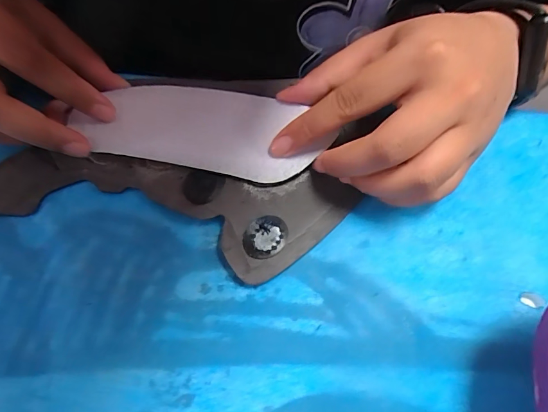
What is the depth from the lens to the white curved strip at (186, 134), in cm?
20.1
